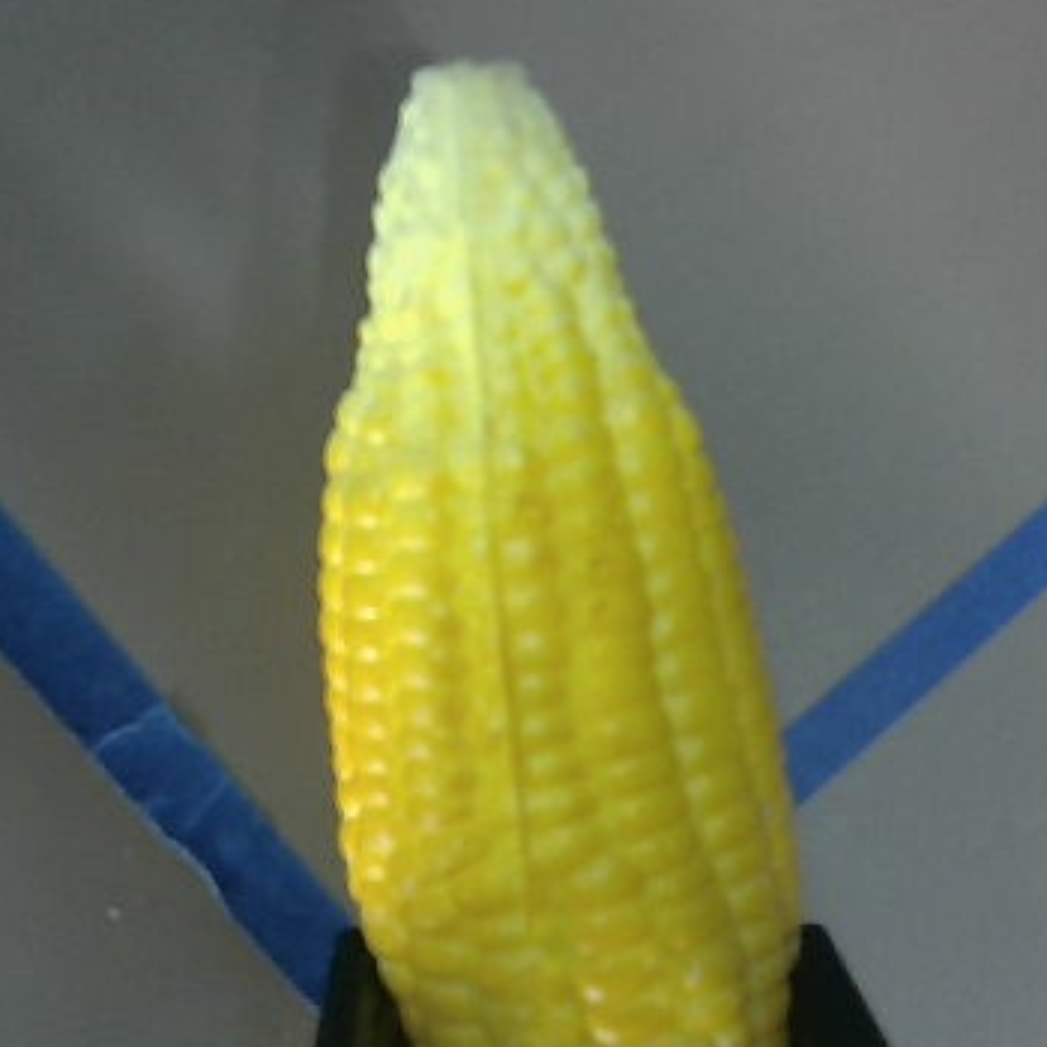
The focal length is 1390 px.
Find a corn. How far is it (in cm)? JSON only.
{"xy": [551, 686], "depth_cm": 12.6}
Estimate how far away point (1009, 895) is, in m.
0.19
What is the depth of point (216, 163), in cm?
14.9
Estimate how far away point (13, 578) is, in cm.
14.9
